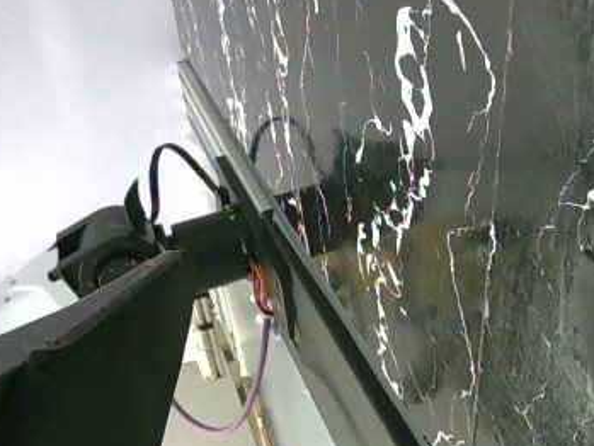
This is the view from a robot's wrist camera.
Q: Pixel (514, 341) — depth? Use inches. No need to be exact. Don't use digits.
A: Eight inches.
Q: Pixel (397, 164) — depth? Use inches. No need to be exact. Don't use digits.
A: Ten inches.
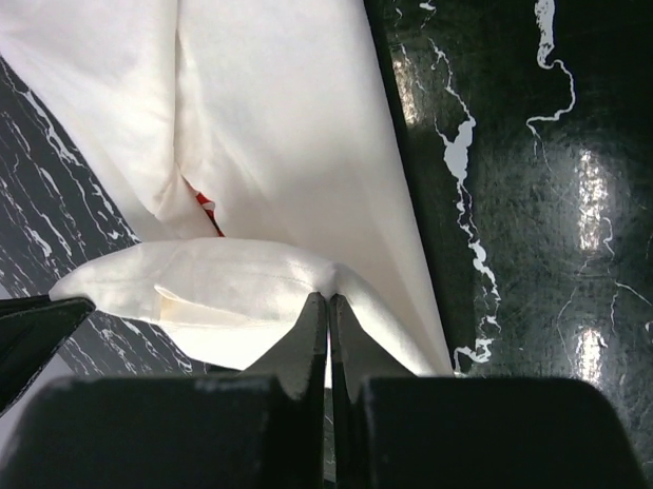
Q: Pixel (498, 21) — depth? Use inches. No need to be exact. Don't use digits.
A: Six inches.
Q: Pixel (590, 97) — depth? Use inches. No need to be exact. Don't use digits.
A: Six inches.
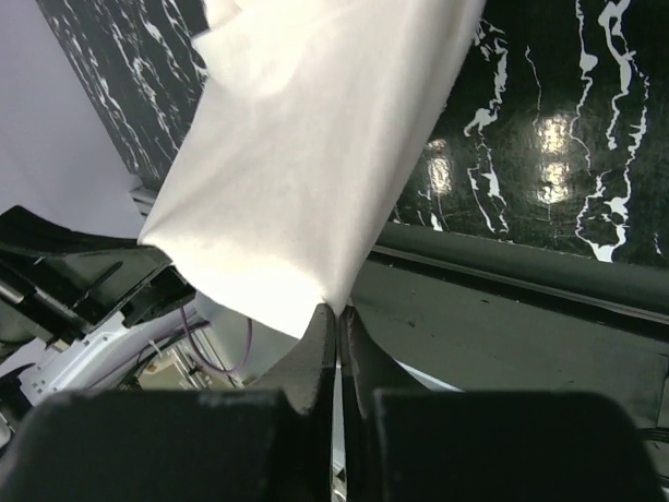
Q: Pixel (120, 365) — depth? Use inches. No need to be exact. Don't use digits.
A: Thirty-one inches.
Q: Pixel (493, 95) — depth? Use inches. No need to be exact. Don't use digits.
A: Nine inches.
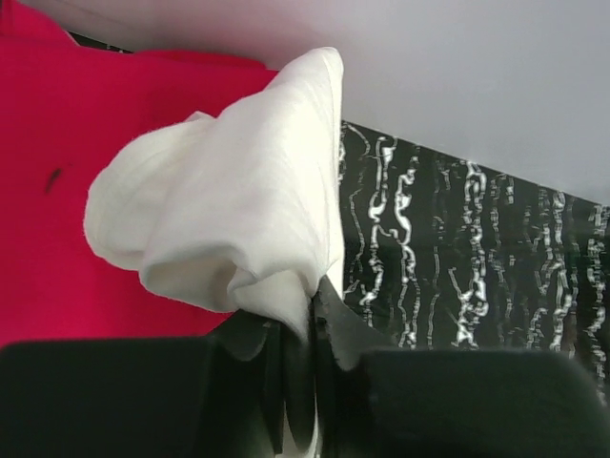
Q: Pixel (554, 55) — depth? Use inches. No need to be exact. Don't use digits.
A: Eleven inches.
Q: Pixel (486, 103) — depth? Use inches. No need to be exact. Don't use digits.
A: Fourteen inches.
